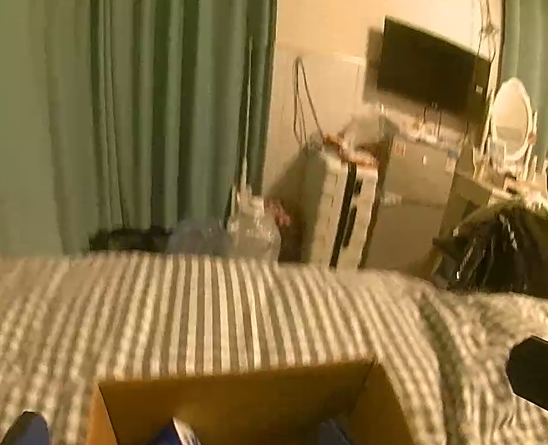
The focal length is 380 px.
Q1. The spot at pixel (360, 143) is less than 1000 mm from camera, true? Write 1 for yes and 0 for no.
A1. 0

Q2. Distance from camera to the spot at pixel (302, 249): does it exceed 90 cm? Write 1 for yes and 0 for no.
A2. 1

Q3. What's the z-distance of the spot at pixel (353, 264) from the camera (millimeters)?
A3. 1910

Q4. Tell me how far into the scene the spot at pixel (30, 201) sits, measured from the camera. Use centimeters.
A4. 117.1

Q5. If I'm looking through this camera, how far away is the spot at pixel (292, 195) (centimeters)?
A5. 222.4

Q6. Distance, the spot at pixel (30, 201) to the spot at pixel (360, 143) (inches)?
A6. 59.9

